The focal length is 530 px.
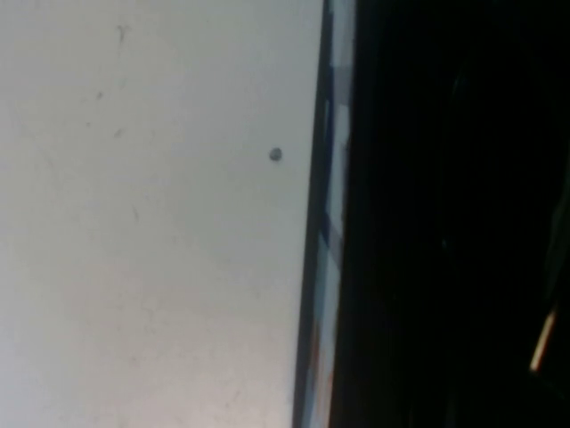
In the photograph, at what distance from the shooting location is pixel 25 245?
0.458 feet

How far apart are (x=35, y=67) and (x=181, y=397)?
95 mm

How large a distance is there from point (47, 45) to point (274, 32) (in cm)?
5.4

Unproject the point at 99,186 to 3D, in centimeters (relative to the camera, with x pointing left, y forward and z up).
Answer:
(4.5, 13.7, 0.8)

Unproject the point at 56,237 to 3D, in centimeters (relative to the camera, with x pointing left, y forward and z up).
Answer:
(5.7, 13.9, -0.5)

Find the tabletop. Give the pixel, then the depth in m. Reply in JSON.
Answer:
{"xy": [152, 224], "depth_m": 0.140}

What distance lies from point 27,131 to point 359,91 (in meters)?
0.082

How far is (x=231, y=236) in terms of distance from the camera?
0.462 ft

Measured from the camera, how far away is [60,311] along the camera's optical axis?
0.474 ft

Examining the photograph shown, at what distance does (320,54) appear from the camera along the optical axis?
0.132 m

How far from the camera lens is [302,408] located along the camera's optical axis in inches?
6.08

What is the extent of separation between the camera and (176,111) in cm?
13.3

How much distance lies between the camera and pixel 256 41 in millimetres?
130

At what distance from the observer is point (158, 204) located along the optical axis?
0.139 m

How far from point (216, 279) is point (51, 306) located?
45 millimetres
